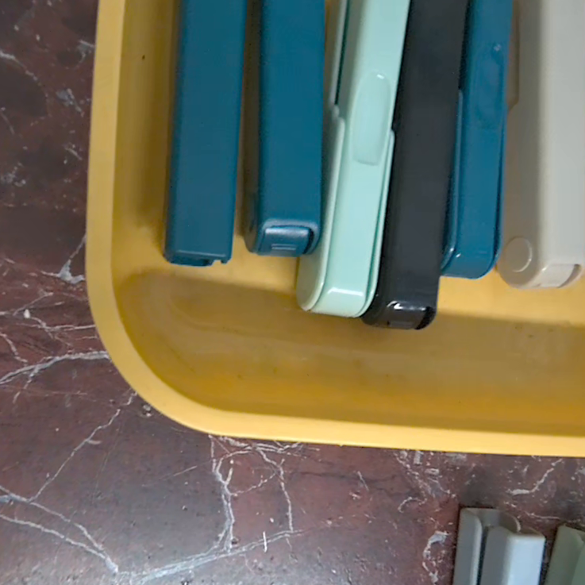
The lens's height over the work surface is 24.1 cm.
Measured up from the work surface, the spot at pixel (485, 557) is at 2.1 cm.
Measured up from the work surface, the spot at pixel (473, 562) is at 1.6 cm.
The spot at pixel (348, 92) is 3.8 cm above the work surface.
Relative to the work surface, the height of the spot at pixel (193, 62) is 3.6 cm.
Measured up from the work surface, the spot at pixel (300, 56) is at 3.8 cm.
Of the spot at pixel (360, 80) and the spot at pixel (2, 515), the spot at pixel (360, 80) is higher.
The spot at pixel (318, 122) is 3.7 cm above the work surface.
